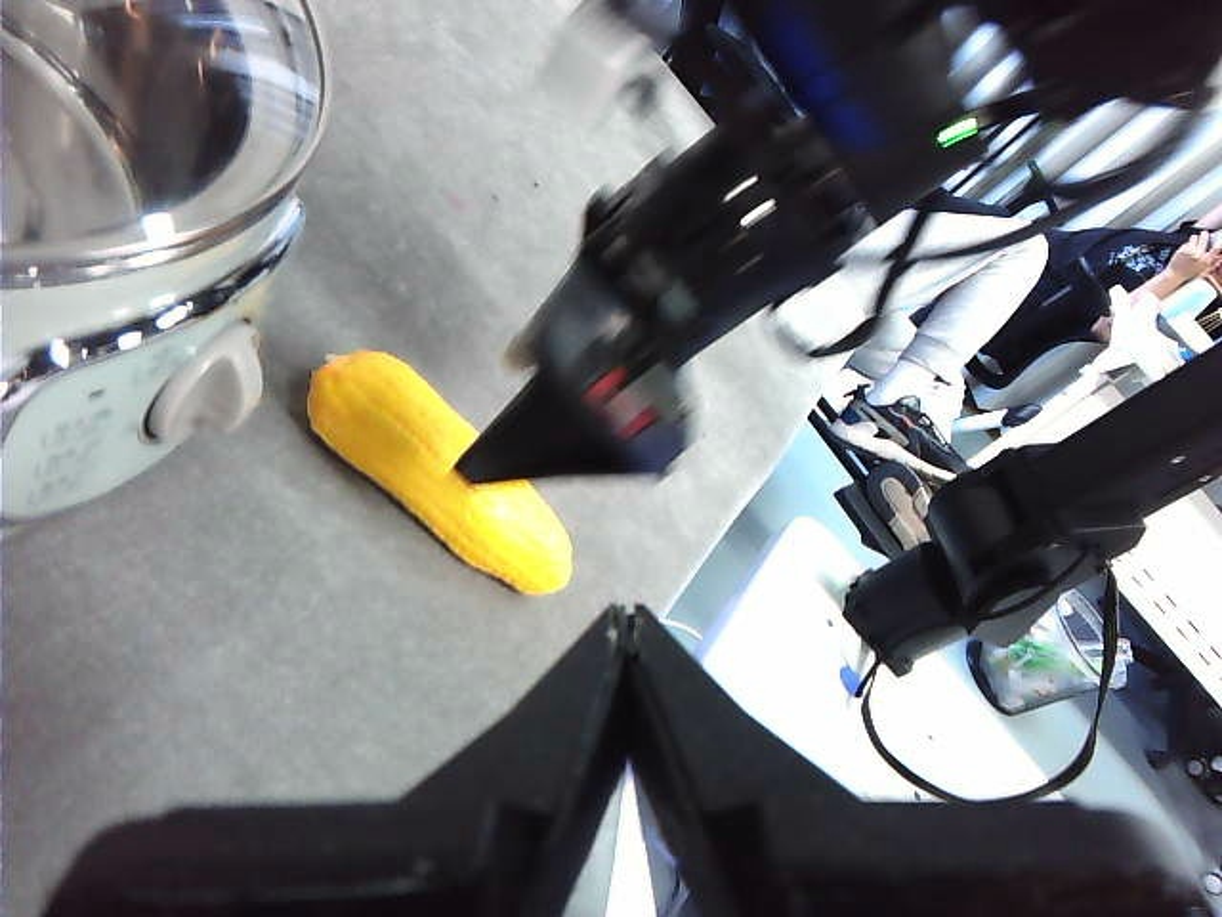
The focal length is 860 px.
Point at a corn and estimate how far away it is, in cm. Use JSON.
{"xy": [371, 405], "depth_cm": 34.7}
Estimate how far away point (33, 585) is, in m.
0.262
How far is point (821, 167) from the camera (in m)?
0.243
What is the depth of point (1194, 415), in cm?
40.2
